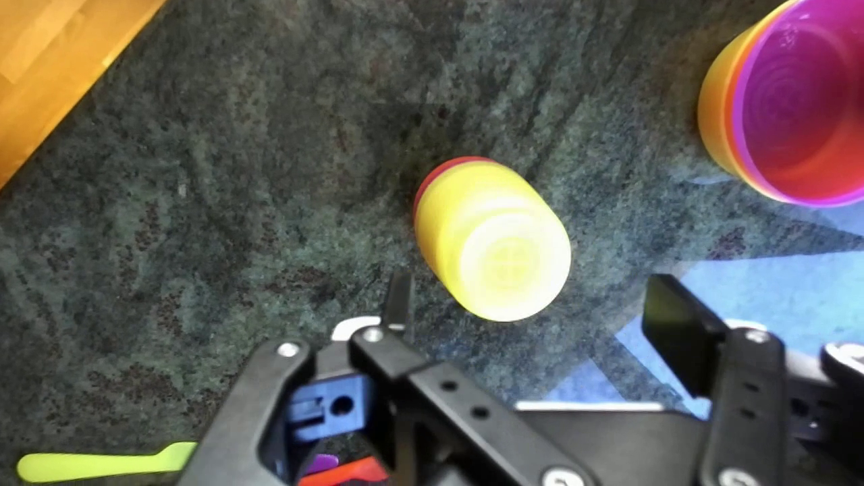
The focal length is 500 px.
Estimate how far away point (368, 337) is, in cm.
11.7
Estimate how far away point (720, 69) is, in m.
0.293
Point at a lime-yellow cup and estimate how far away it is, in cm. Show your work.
Pixel: (493, 241)
Endpoints: (440, 279), (540, 197)
Size in pixels = sqrt((540 - 440)**2 + (279 - 197)**2) = 129 px
True size ~ 5.9 cm
Depth = focal length * true size / size in pixels = 500 * 5.9 / 129 = 22.9 cm
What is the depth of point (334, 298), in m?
0.341
